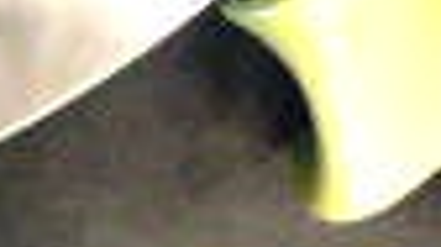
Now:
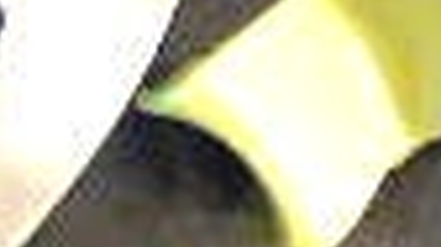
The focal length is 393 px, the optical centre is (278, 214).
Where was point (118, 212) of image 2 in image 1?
[167, 109]
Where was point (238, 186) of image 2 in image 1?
[292, 125]
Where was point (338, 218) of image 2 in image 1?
[376, 191]
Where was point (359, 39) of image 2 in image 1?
out of view
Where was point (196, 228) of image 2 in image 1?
[237, 151]
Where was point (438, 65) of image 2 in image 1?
out of view
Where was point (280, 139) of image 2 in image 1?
[351, 95]
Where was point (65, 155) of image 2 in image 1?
[127, 35]
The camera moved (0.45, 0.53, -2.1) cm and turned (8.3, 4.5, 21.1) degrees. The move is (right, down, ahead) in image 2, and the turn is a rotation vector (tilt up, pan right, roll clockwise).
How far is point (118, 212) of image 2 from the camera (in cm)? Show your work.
In image 1: (167, 109)
Lens distortion: too large to triangulate
Estimated depth: about 101.9 cm
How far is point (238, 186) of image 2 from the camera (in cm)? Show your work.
In image 1: (292, 125)
Lens distortion: small
Corrected for the turn = (292, 125) rotated by (-8.3, -4.5, -21.1) degrees = (240, 188)
Shift in x = 240 - 238 = 2 px, too small to triangulate
Estimated depth: about 125.7 cm
